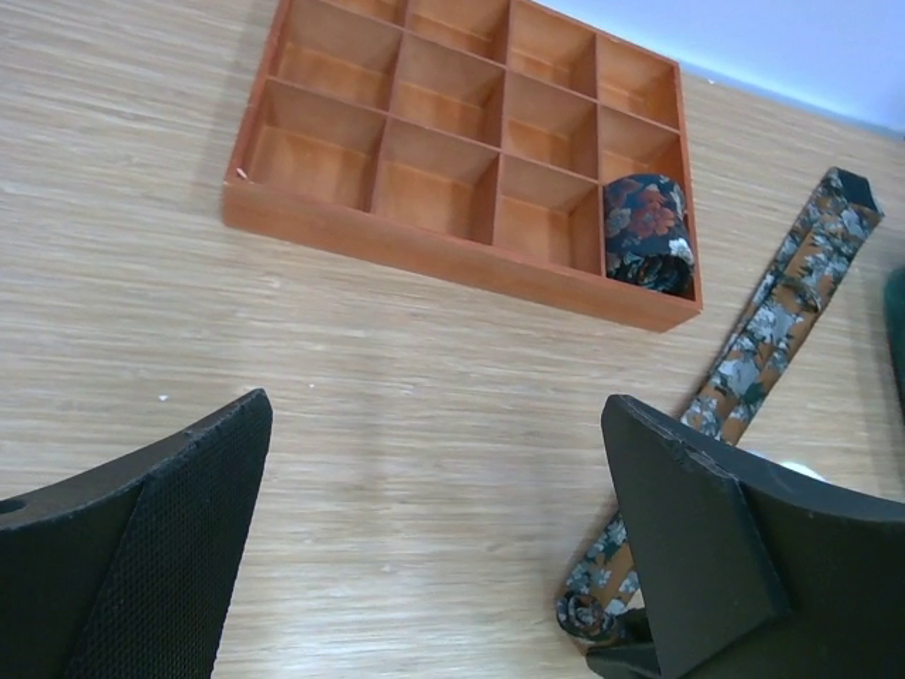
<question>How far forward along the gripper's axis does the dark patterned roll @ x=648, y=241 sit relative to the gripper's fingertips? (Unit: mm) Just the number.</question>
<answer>214</answer>
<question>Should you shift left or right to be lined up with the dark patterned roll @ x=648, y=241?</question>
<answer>right</answer>
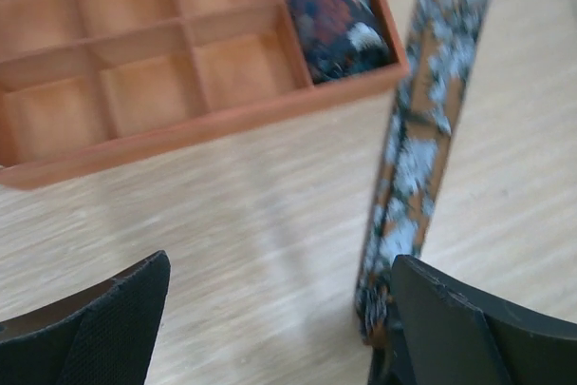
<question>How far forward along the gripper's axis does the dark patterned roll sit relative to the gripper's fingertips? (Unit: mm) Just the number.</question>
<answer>195</answer>
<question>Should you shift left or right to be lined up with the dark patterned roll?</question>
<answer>right</answer>
